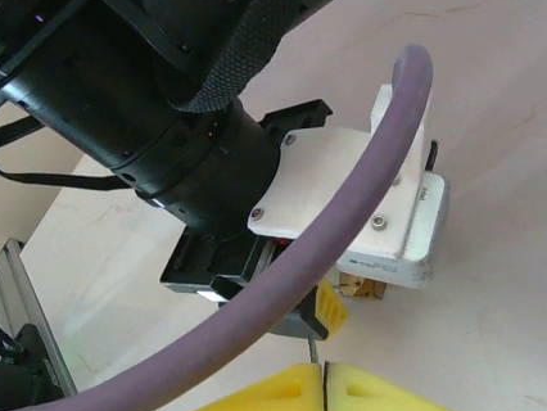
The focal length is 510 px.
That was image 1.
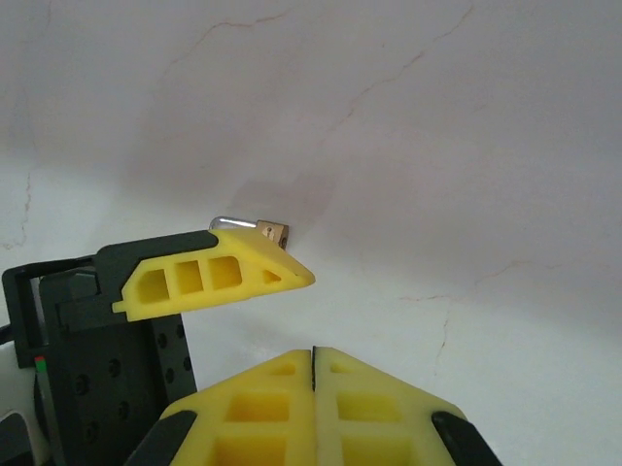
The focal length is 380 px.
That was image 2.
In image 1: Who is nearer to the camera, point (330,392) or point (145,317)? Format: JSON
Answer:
{"result": "point (330,392)"}
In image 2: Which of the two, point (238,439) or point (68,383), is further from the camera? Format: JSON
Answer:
{"result": "point (68,383)"}
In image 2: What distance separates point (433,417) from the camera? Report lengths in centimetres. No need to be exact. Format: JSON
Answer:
{"result_cm": 6}
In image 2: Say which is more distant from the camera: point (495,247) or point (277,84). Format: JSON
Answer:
{"result": "point (277,84)"}
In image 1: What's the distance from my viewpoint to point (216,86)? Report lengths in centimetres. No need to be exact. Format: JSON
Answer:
{"result_cm": 17}
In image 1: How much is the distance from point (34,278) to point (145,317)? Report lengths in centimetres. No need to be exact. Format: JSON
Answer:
{"result_cm": 26}
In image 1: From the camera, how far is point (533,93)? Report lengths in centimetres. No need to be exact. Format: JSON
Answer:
{"result_cm": 28}
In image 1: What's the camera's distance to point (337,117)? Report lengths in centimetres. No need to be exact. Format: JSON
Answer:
{"result_cm": 38}
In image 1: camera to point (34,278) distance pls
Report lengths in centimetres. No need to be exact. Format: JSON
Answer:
{"result_cm": 63}
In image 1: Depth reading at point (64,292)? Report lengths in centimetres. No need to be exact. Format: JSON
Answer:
{"result_cm": 56}
